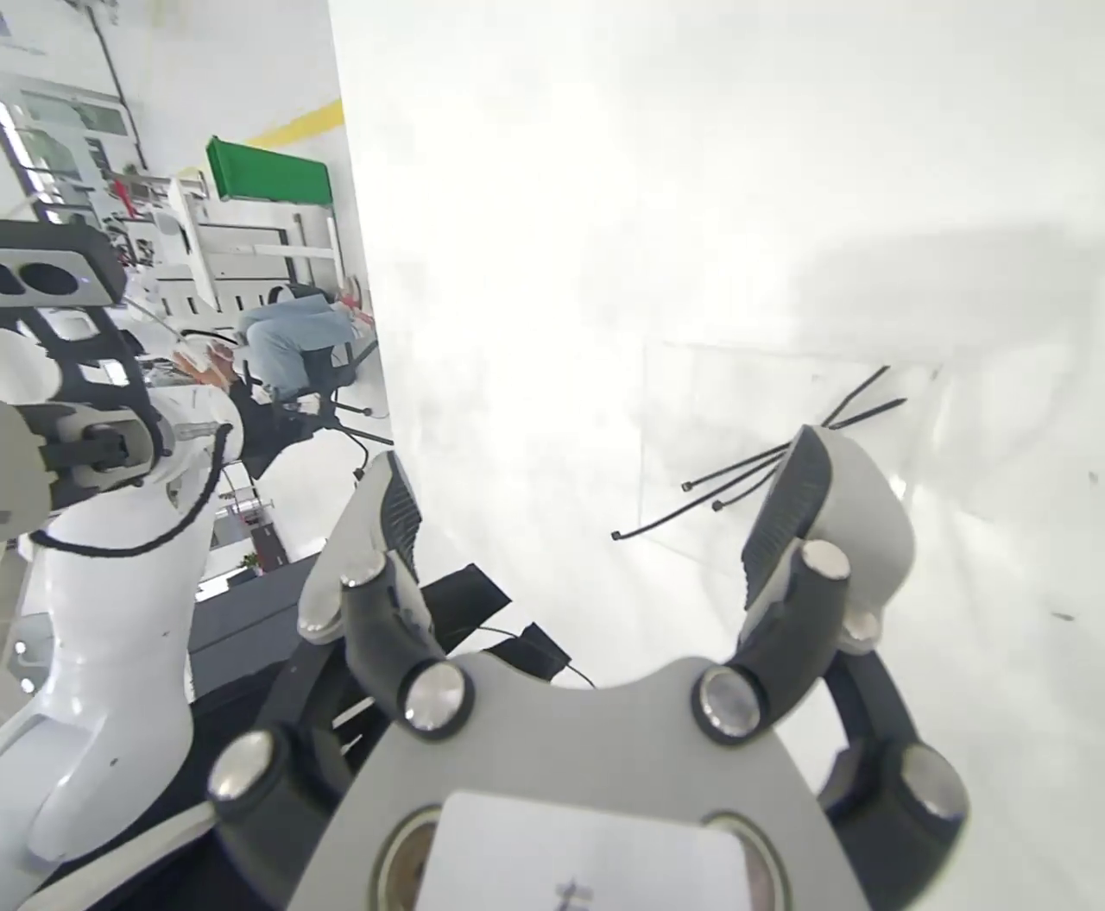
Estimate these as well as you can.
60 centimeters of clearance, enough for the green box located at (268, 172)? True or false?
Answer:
True
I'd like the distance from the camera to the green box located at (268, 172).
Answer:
The distance between the lens and the green box located at (268, 172) is 188.0 centimeters.
